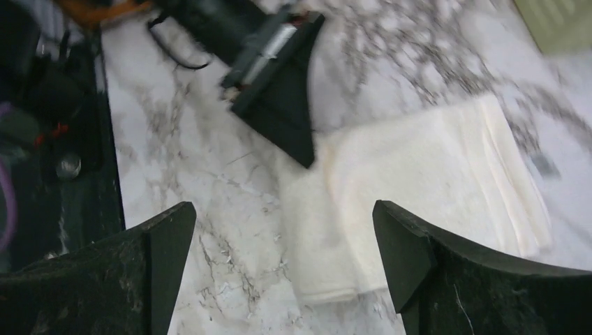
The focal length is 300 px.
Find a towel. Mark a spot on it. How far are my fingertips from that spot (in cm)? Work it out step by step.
Where the fingertips would meet: at (284, 206), depth ≈ 14.9 cm
Towel: at (432, 160), depth ≈ 29.7 cm
Forward = object depth - fingertip depth = 29.7 - 14.9 = 14.8 cm
Right of the fingertips ≈ 13.9 cm
Down from the fingertips ≈ -2.8 cm
Total distance = sqrt(forward^2 + right^2 + down^2) = sqrt(14.8^2 + 13.9^2 + (-2.8)^2) = 20.5 cm
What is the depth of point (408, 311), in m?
0.106
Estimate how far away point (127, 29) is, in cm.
41.2
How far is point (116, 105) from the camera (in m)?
0.368
